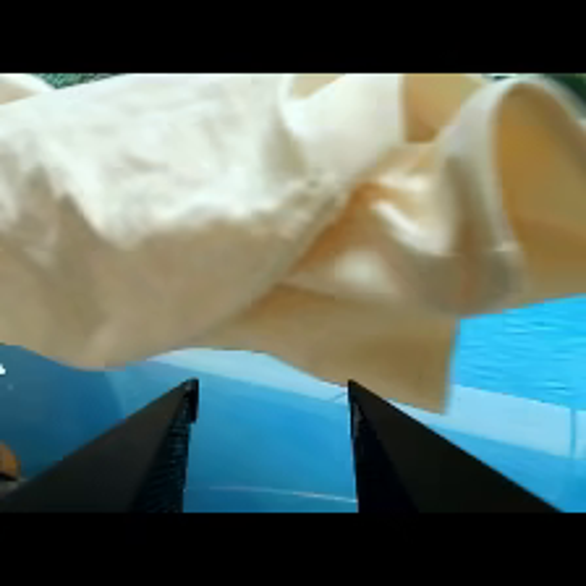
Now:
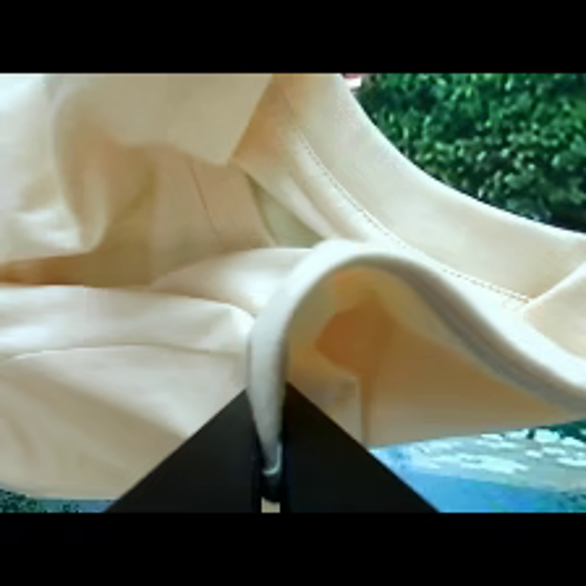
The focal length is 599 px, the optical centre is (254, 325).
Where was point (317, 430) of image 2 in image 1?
on the gripper
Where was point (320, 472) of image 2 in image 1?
on the gripper
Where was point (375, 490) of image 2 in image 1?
on the gripper
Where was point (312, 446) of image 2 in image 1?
on the gripper
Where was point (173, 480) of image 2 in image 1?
on the gripper
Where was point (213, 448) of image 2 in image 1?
on the gripper
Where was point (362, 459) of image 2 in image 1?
on the gripper
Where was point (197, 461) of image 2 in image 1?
on the gripper
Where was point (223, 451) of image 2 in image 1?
on the gripper
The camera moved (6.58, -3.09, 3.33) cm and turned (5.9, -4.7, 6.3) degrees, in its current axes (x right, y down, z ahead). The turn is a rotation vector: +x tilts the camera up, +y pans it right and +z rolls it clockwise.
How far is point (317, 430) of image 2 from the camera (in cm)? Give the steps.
In image 1: it moves with the camera, so can't triangulate
Depth by eye ≈ 12.9 cm
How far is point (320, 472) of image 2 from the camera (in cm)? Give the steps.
In image 1: it moves with the camera, so can't triangulate
Depth by eye ≈ 11.1 cm
